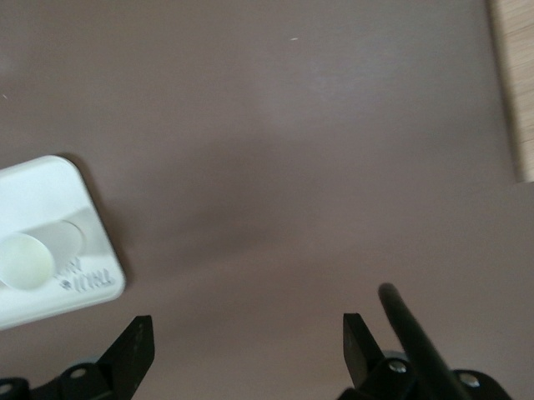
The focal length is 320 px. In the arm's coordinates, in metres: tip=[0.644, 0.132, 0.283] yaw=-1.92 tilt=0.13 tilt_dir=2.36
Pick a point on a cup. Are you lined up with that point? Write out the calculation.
Cup: pixel (34, 253)
Where the gripper would land: (270, 196)
Offset right in the image ≈ -0.273 m
Offset up in the image ≈ -0.048 m
Image right, in the arm's axes = (cos(yaw), sin(yaw)) = (cos(-1.92), sin(-1.92)) = (-0.342, -0.940)
Image up, in the arm's axes = (-sin(yaw), cos(yaw)) = (0.940, -0.342)
Move = offset right × image right + offset up × image up = -0.273 × (-0.342, -0.940) + (-0.048) × (0.940, -0.342) = (0.048, 0.273) m
New position = tip + move = (0.644, 0.132) + (0.048, 0.273) = (0.692, 0.405) m
Distance to move = √(0.048² + 0.273²) = 0.277 m
Lined up (within 0.02 m)? 0.277 ≥ 0.02, so no
